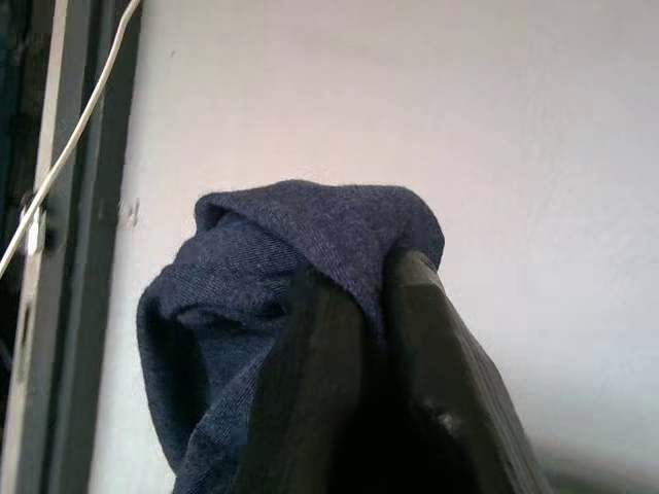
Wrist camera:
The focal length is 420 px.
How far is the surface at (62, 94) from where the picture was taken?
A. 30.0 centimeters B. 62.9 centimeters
B
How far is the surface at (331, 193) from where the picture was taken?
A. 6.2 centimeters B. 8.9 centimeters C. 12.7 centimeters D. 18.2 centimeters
B
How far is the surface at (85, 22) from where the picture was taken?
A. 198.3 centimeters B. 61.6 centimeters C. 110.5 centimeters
B
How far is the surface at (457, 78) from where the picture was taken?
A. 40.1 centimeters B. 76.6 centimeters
A
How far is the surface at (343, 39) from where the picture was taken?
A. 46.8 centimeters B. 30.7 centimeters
A
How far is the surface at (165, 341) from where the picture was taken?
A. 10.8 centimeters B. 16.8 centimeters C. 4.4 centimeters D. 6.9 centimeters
A
